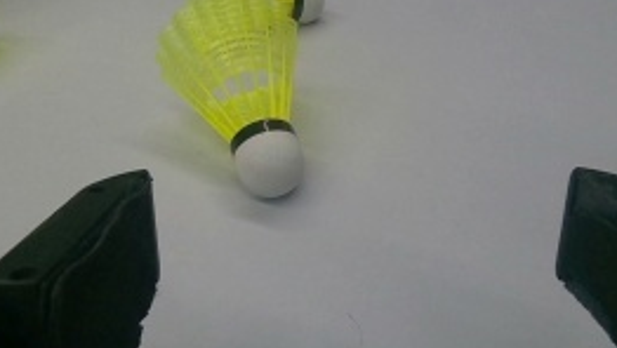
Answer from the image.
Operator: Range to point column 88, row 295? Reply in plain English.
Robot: Roughly 7.0 cm.
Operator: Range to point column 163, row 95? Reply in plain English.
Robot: Roughly 26.5 cm.
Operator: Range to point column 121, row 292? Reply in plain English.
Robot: Roughly 8.0 cm.
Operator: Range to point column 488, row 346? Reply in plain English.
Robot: Roughly 14.9 cm.
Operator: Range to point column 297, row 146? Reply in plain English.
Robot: Roughly 19.3 cm.
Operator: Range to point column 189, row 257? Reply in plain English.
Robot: Roughly 18.1 cm.
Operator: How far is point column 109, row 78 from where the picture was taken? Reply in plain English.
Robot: It's roughly 28.0 cm from the lens.
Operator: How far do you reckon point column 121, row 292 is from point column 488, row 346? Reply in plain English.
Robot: Around 11.1 cm, point to point.
